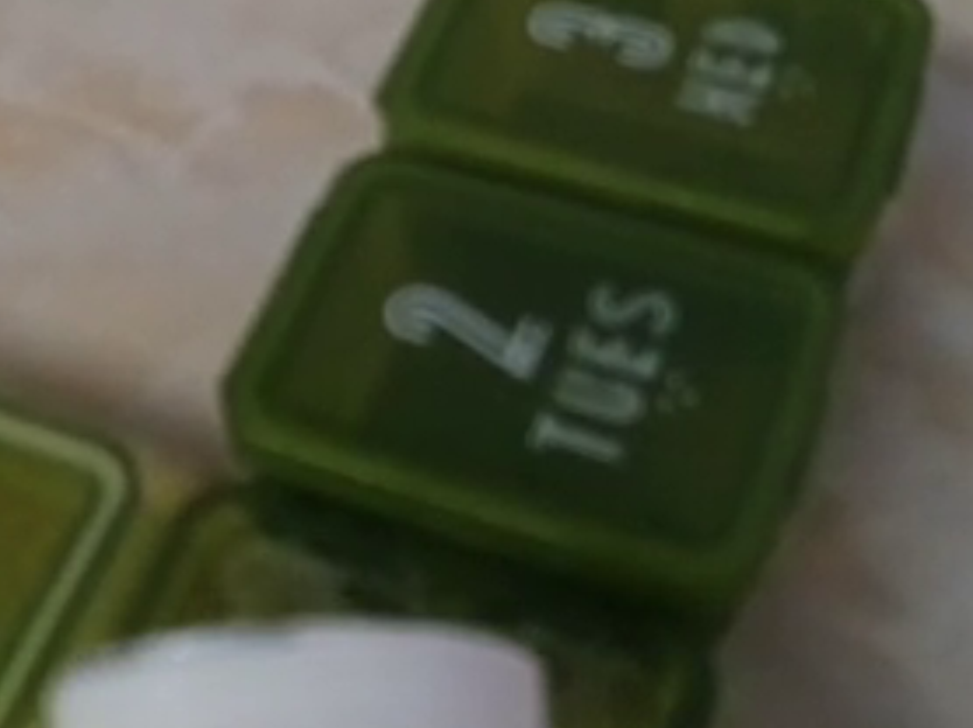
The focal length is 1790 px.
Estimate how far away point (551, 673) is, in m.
0.12
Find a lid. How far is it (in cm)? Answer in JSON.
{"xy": [726, 82], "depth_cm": 13.6}
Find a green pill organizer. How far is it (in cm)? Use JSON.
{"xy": [530, 379], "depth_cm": 12.4}
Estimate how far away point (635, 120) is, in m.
0.14
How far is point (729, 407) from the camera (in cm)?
12.1
